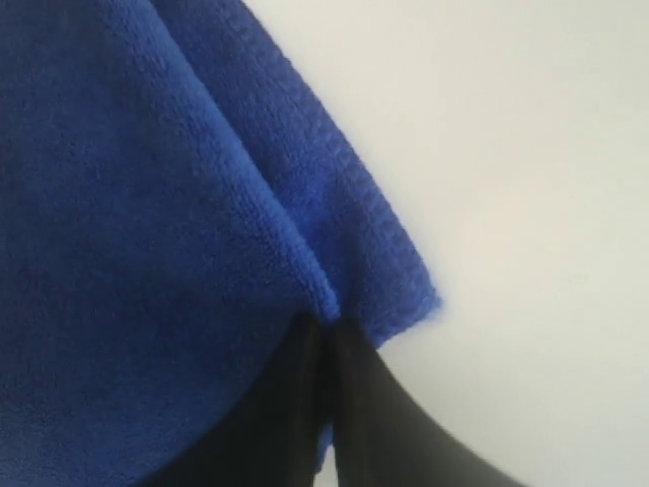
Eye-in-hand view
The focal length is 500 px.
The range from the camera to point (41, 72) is 124 millimetres.
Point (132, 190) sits 126 millimetres from the camera.
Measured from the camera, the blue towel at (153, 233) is 127 millimetres away.
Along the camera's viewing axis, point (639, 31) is 123 millimetres out.
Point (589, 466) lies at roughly 133 millimetres from the camera.
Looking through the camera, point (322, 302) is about 124 millimetres away.
